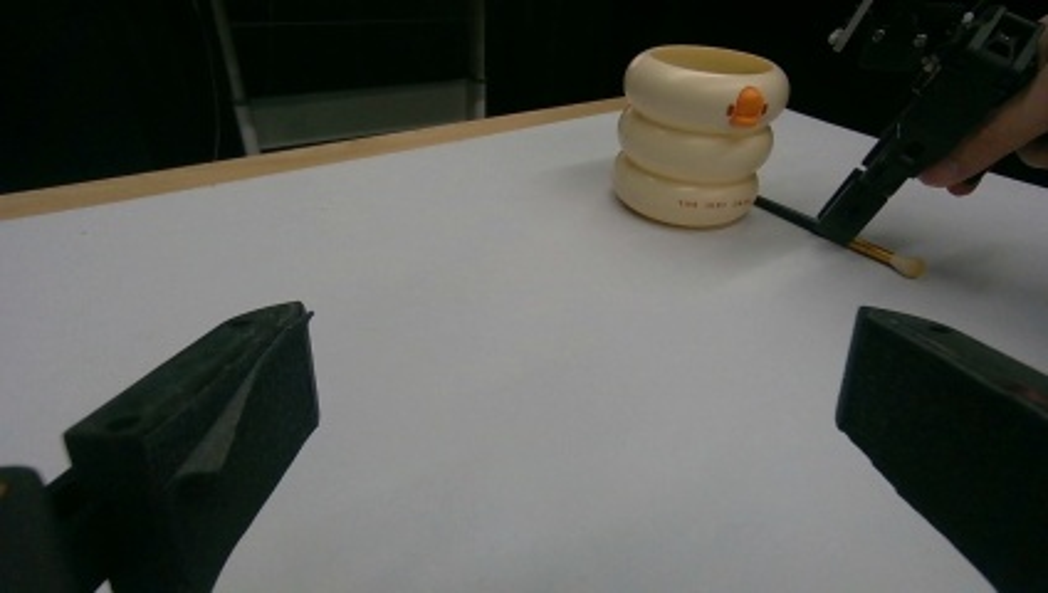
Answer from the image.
Query: Give your best guess for how wide the holder is. In centimeters, please. A rough figure will do. Spell it out.
Result: nine centimetres
Query: The brush seen at [866, 248] to the holder seen at [700, 137], how far? In centimeters, please. A rough figure will do. Spell it out.
Result: thirteen centimetres
Query: In this picture, how far from the camera is the holder? In centimeters, please. A rough figure will do. Spell it out.
Result: thirty-three centimetres
